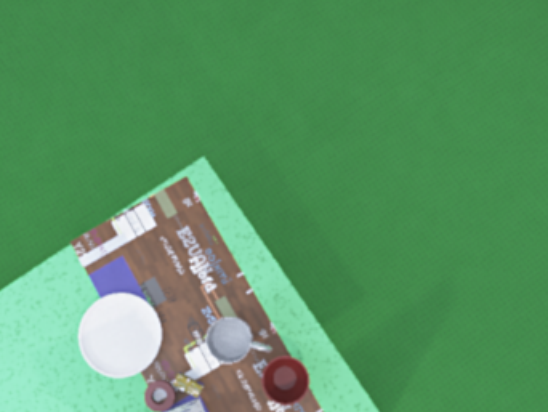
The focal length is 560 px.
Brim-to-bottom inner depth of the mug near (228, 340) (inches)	4.3 inches
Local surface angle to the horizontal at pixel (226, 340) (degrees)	0°
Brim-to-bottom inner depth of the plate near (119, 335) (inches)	0.4 inches
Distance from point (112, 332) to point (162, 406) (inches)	7.4 inches
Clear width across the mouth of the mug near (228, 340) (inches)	3.3 inches
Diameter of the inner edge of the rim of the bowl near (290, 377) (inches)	3.5 inches
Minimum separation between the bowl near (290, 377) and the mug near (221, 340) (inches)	0.7 inches
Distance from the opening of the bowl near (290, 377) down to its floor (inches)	1.9 inches
